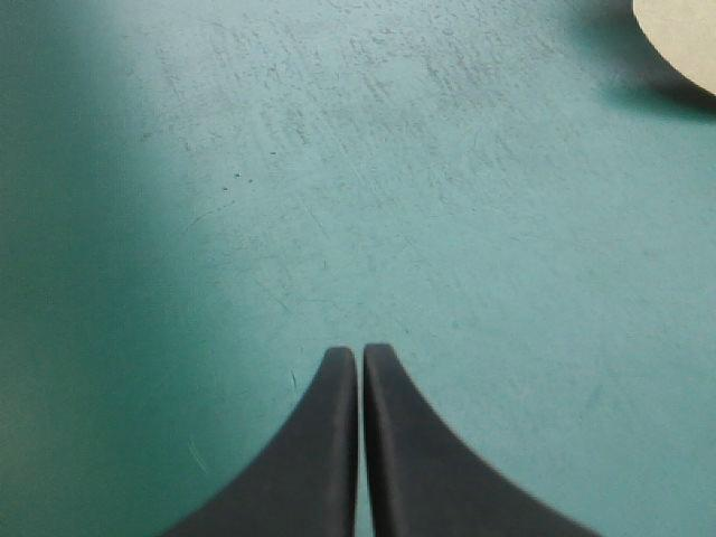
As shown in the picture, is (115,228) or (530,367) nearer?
(530,367)

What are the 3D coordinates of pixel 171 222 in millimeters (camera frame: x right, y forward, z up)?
(-112, 341, 12)

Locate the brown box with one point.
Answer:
(678, 39)

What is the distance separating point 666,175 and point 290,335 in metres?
0.258

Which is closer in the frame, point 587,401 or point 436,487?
point 436,487

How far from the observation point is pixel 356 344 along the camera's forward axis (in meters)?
0.288

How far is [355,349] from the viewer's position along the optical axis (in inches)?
11.25

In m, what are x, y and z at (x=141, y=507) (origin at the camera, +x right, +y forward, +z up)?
(-0.092, 0.243, -0.116)

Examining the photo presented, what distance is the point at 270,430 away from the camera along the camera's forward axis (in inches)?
10.33

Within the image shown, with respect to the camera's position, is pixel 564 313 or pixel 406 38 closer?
pixel 564 313

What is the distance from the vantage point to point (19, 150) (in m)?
0.383

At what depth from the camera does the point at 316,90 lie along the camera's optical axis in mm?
417

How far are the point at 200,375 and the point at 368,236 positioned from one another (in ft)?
0.401

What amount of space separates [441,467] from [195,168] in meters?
0.328

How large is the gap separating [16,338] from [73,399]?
0.053 metres

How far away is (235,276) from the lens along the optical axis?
0.315m

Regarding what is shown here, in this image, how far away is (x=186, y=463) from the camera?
0.254 m

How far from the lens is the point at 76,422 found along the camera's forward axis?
0.876 feet
